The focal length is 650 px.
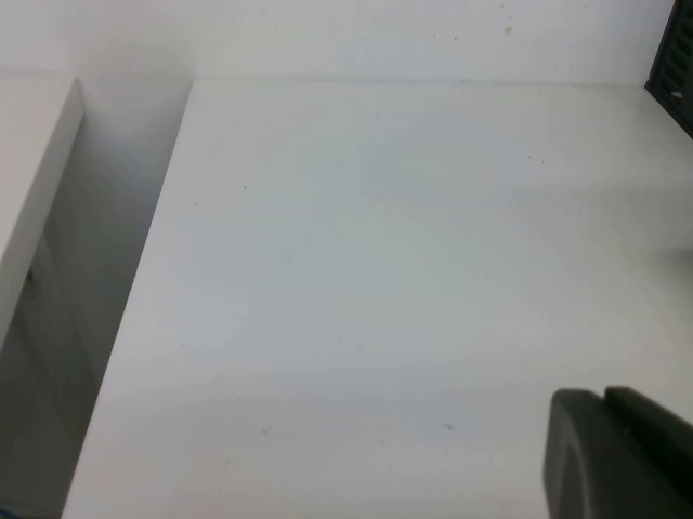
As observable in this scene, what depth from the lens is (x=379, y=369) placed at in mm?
315

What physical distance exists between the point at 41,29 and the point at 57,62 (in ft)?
0.092

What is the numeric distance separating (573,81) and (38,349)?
1.835 ft

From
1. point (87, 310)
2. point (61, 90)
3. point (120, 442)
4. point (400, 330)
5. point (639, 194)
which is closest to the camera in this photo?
point (120, 442)

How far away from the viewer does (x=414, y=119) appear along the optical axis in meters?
0.513

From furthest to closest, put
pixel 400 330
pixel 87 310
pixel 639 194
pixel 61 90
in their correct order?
pixel 87 310 → pixel 61 90 → pixel 639 194 → pixel 400 330

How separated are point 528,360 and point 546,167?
7.44 inches

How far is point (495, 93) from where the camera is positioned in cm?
55.0

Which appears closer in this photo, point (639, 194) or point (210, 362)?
point (210, 362)

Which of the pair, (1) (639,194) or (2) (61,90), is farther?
(2) (61,90)

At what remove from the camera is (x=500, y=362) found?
320 mm

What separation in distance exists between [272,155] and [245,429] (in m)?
0.235

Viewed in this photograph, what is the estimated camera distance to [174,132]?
59.3cm

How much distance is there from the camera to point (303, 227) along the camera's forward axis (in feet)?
1.313

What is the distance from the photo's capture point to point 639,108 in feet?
1.724

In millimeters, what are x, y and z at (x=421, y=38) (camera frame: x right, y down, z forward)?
(63, -190, 551)

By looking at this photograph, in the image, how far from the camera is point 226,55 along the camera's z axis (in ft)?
1.802

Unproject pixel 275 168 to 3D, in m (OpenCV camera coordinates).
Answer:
(-0.050, -0.066, 0.451)

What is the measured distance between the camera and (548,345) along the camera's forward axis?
12.99 inches

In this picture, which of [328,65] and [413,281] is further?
[328,65]

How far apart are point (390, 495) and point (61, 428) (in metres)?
0.568

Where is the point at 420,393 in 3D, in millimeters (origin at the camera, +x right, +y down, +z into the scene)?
(34, 62, 305)

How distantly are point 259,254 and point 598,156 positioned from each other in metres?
0.259
